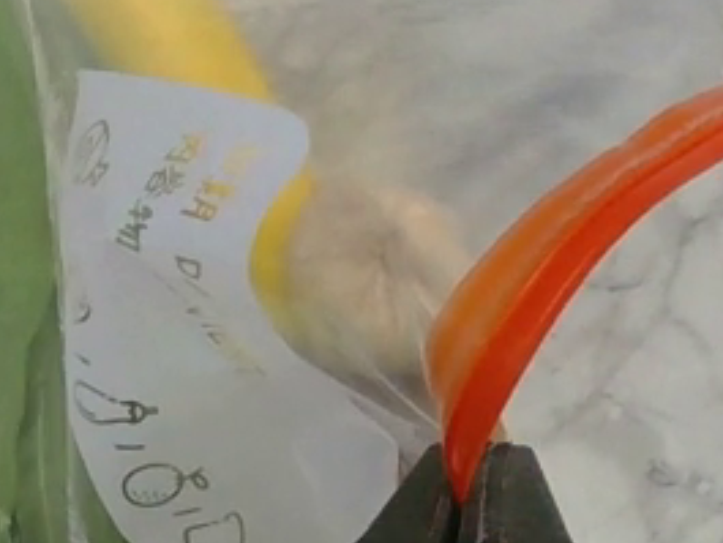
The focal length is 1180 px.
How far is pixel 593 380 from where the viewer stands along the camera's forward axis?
1.330 ft

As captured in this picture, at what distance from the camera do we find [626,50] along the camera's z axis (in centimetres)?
42.5

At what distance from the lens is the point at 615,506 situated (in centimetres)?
39.8

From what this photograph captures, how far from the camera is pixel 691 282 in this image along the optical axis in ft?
1.40

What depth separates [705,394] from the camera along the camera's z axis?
1.378 feet

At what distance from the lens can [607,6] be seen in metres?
0.43

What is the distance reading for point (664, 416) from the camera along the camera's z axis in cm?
41.2

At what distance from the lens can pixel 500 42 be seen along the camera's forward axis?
0.42 metres

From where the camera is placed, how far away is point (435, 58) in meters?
0.41
